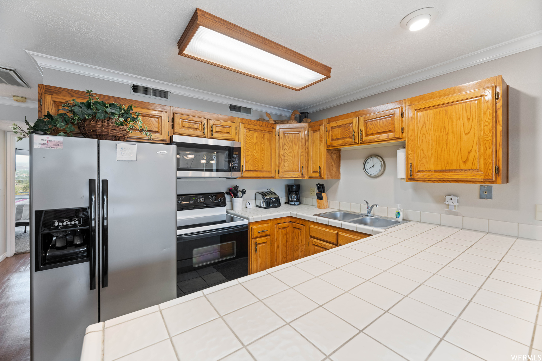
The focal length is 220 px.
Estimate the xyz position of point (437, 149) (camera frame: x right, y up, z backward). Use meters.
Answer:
(1.38, 0.26, -1.83)

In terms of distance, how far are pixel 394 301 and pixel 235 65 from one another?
1.70 metres

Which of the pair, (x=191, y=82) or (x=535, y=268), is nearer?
(x=535, y=268)

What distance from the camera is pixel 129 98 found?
7.43ft

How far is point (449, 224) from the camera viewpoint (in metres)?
2.03

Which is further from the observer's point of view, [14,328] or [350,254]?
[14,328]

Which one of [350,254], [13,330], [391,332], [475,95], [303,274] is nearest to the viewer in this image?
[391,332]

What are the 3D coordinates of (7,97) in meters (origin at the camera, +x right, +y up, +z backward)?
(-3.37, 1.06, -2.83)

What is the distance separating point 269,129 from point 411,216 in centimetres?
194

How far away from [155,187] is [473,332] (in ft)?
6.26

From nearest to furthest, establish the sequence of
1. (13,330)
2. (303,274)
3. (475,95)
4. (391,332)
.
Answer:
(391,332), (303,274), (475,95), (13,330)

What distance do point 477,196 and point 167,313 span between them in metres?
2.43

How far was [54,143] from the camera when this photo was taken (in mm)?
1420

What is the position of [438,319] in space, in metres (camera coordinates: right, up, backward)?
(0.54, -0.45, -0.71)

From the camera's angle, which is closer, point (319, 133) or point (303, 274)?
point (303, 274)

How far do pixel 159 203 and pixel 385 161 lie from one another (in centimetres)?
237

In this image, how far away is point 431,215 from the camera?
84.3 inches

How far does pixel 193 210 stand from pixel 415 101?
2.50 meters

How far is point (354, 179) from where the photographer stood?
2.87m

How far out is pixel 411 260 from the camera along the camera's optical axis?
119 cm

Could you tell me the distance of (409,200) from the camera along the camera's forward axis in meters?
2.32

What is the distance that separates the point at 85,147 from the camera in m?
1.51

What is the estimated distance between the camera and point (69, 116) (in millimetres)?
1682
